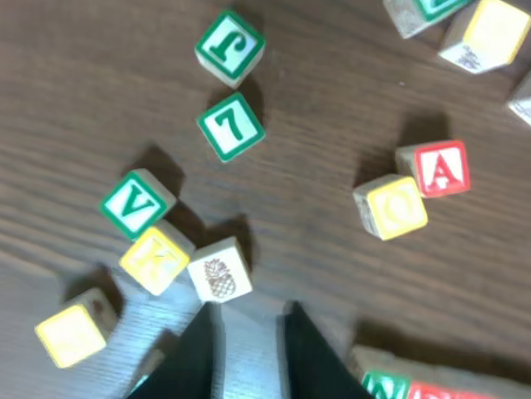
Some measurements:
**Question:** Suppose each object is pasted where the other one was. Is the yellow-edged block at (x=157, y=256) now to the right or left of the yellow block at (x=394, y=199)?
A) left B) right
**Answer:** B) right

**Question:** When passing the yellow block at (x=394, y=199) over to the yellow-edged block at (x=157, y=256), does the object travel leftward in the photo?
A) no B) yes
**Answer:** B) yes

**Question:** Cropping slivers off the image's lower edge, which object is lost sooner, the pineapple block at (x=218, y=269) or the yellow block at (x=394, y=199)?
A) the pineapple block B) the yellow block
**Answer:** A) the pineapple block

